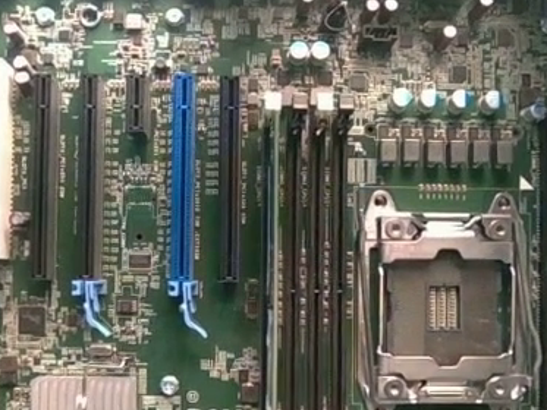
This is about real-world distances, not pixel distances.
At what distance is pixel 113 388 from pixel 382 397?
11.6 cm

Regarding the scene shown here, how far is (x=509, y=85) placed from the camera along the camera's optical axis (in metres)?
0.275

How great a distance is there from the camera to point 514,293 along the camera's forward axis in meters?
0.258

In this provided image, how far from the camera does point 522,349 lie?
10.13 inches

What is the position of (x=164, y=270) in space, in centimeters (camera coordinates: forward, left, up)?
(25.4, 4.8, -2.9)

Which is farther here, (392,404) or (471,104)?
(471,104)

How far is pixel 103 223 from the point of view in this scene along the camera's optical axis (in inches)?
10.03

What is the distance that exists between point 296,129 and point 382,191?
47 mm

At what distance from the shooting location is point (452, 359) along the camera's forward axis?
0.836ft

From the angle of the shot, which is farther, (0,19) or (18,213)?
(0,19)

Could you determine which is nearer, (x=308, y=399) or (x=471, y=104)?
(x=308, y=399)

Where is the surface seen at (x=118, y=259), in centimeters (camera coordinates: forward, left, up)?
(25.3, 6.9, -2.5)

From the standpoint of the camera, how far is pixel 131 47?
0.265 metres

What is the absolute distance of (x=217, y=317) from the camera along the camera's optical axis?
253 mm

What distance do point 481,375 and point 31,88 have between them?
0.236m

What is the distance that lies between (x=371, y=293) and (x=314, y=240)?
0.035 metres

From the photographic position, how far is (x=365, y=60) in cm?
27.2

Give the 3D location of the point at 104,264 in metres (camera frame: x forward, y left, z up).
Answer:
(0.253, 0.075, -0.027)

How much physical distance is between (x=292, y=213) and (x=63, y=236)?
0.337 ft

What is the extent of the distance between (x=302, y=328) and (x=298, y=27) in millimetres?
137

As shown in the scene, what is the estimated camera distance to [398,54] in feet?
0.896
